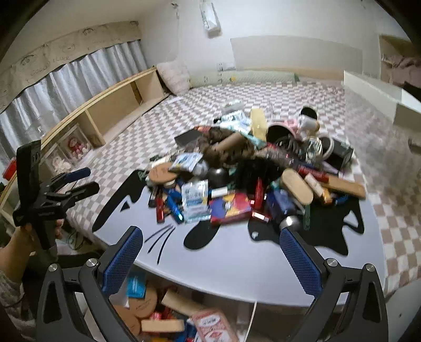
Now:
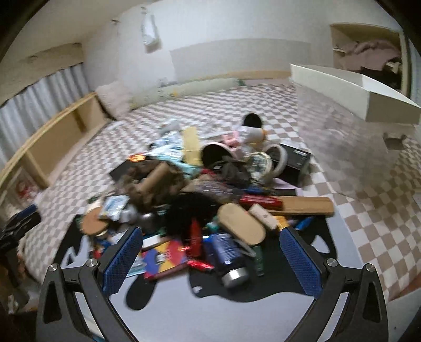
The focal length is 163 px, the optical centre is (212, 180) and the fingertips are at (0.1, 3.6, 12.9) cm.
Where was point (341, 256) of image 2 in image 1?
[367, 231]
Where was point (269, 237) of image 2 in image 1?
[315, 203]
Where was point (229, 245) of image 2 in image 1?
[287, 200]
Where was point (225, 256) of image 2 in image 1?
[284, 207]
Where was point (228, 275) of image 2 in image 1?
[284, 222]
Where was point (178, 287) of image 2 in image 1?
[238, 232]
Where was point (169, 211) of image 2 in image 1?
[240, 169]
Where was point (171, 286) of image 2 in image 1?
[232, 231]
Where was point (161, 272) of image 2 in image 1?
[227, 217]
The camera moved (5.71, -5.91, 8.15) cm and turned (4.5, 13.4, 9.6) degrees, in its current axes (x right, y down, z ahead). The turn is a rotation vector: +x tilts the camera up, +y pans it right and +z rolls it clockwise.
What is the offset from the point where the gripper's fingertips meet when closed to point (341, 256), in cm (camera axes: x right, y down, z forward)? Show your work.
Match in image 1: (367, 231)
Lens distortion: too large to triangulate
Depth ≈ 20.0 cm
Right of the camera ≈ 23.3 cm
Down from the camera ≈ 13.6 cm
From the fingertips = (right, down, depth) - fingertips = (23.3, 13.6, 20.0) - (0.1, 3.6, 12.9) = (23.2, 10.0, 7.1) cm
Between the fingers? no
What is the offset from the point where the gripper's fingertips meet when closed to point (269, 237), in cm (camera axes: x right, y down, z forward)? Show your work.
Match in image 1: (315, 203)
Lens distortion: too large to triangulate
Depth ≈ 27.7 cm
Right of the camera ≈ 10.7 cm
Down from the camera ≈ 10.5 cm
From the fingertips = (right, down, depth) - fingertips = (10.7, 10.5, 27.7) - (0.1, 3.6, 12.9) = (10.6, 6.9, 14.8) cm
Between the fingers? no
